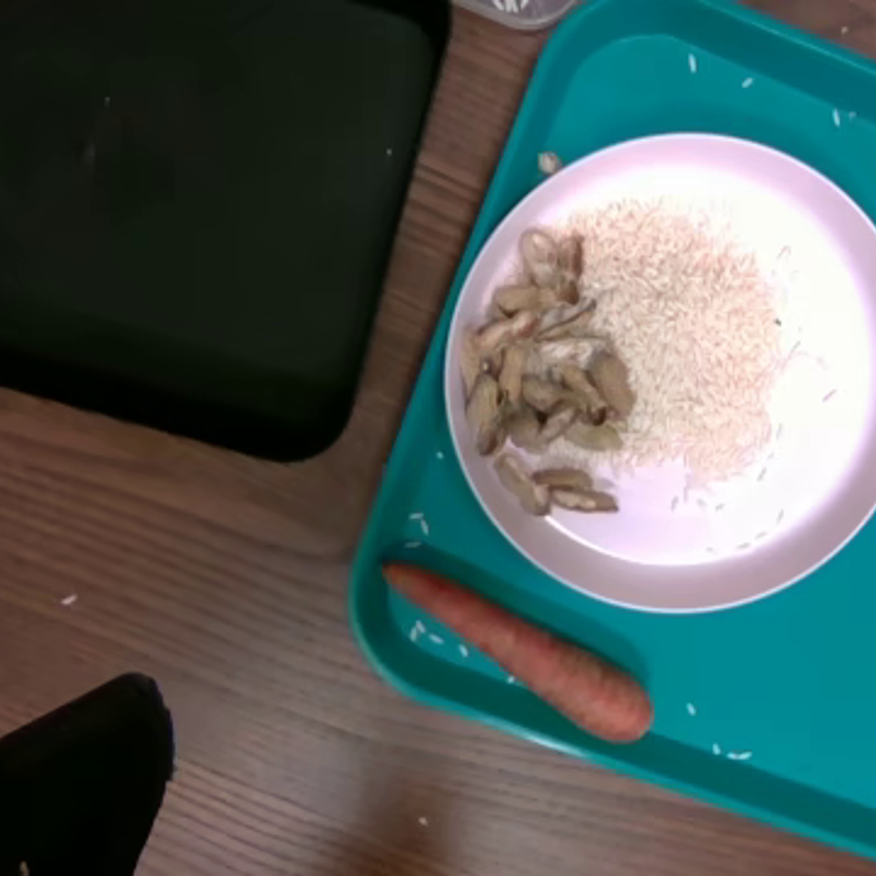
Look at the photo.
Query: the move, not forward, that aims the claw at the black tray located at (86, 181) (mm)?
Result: 180 to the left; 27 up
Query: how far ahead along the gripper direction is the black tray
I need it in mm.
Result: 254
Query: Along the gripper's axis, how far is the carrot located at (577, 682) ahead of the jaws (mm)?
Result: 173
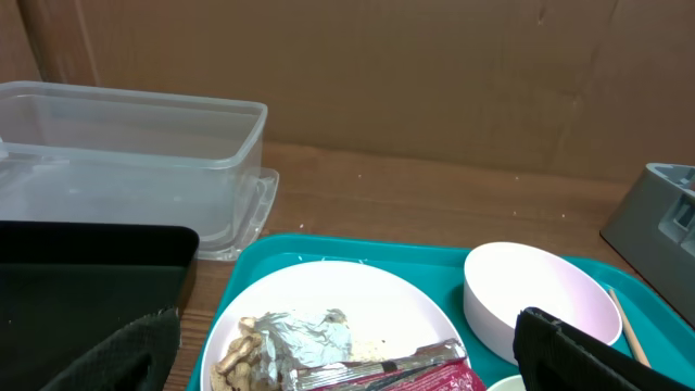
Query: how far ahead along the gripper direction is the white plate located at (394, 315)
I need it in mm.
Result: 157
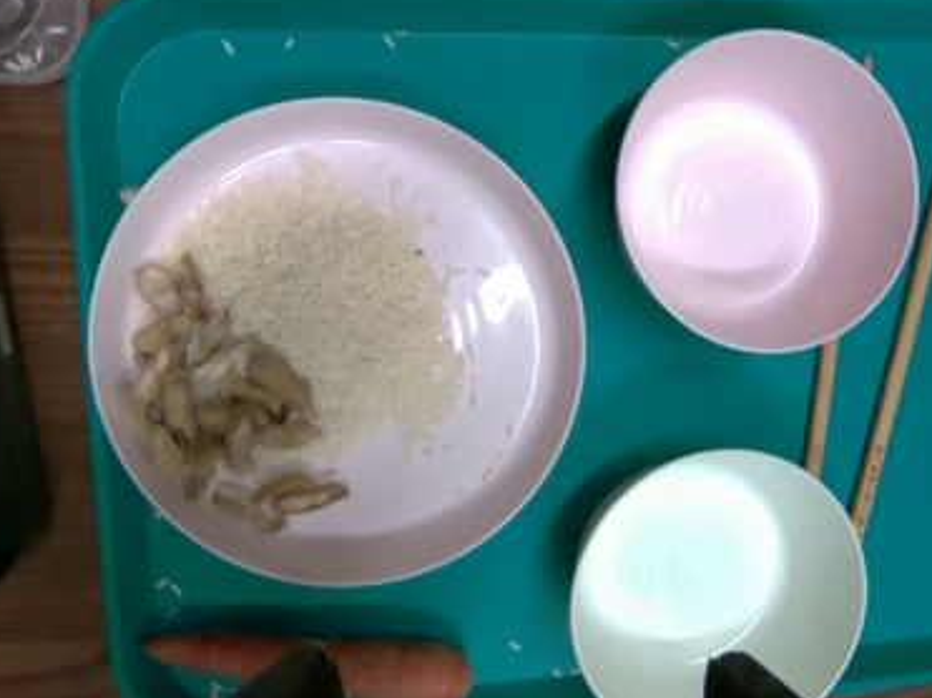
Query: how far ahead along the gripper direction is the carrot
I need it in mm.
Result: 168
